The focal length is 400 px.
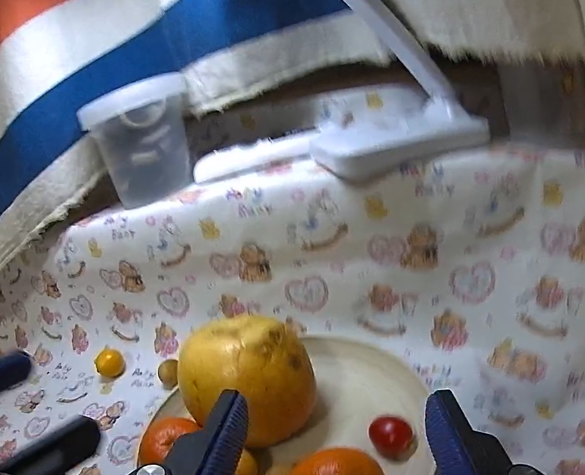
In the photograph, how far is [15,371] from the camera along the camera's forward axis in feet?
0.56

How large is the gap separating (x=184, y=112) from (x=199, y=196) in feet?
0.32

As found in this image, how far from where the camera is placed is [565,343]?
9.20 inches

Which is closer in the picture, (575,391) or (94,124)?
(575,391)

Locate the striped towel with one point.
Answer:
[36, 56]

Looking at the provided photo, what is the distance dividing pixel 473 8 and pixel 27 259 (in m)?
0.49

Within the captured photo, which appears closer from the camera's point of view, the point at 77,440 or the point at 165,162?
the point at 77,440

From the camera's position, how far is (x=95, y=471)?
9.39 inches

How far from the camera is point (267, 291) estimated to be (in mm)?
329

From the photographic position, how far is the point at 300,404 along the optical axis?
0.721 feet

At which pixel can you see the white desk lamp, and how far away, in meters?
[396, 146], 0.255 meters

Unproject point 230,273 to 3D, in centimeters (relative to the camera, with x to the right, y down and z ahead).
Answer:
(-5.3, 2.9, 33.1)

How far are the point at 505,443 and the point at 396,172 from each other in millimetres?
198

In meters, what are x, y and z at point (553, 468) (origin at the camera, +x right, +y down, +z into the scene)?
(0.157, 0.137, 0.169)

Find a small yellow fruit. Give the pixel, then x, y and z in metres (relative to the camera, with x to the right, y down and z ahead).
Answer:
(110, 362), at (-0.184, 0.116, 0.348)

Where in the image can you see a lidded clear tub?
(139, 146)

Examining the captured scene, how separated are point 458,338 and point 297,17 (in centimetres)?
31.3

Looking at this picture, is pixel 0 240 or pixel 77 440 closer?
pixel 77 440

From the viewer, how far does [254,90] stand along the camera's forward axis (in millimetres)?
320

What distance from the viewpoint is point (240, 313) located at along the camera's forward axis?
0.34 meters

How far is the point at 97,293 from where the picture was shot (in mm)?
382
